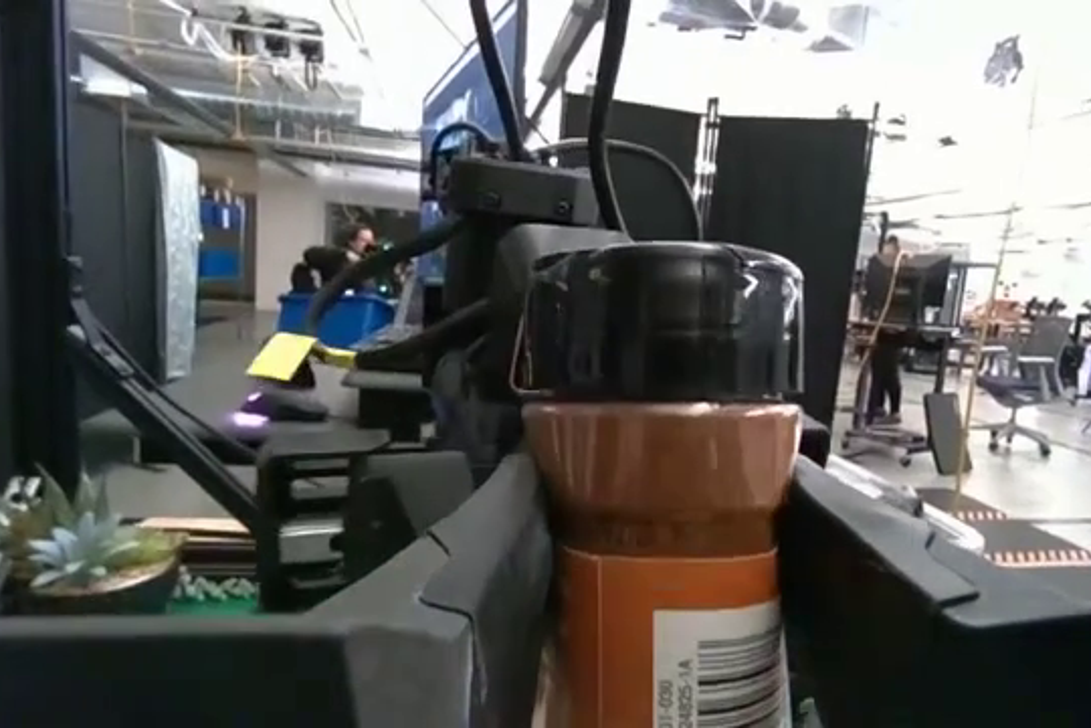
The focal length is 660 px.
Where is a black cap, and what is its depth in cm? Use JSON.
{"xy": [661, 320], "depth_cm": 8.8}
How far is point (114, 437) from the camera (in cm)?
93.5
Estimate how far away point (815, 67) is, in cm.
418.5
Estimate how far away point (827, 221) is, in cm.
211.0
